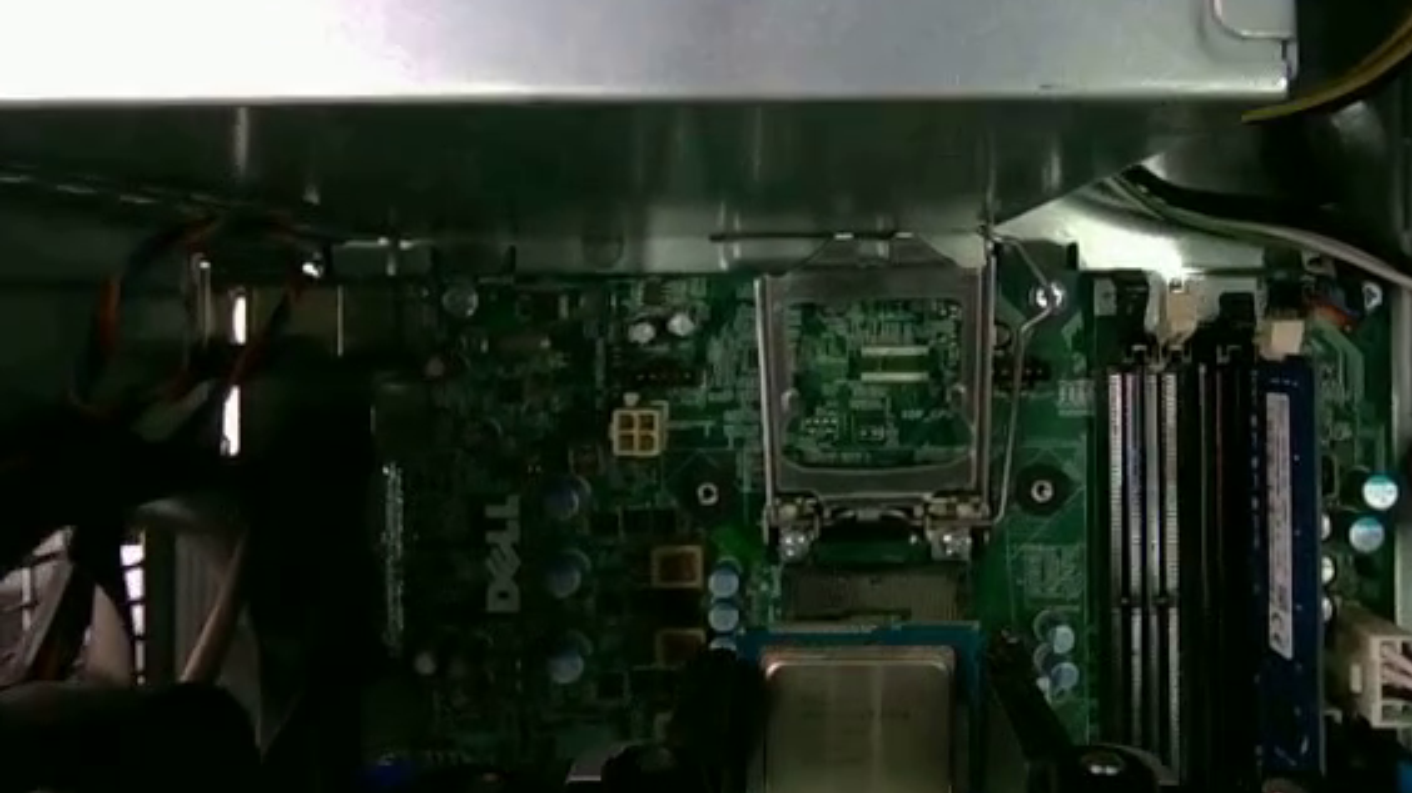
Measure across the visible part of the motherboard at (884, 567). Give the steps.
Physical size ≈ 22.4 cm
Edges: (384, 588), (1388, 547)
Size in the image = √((1388 - 384)² + (588 - 547)²) = 1005 px
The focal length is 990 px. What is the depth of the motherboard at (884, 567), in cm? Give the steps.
Distance = focal length × physical size / size in the image = 990 × 22.4 / 1005 = 22.1 cm
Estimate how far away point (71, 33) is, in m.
0.083
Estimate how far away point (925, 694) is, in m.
0.150
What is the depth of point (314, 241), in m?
0.215
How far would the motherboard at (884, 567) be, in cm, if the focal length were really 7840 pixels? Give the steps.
Distance = focal length × physical size / size in the image = 7840 × 22.4 / 1005 = 174.7 cm
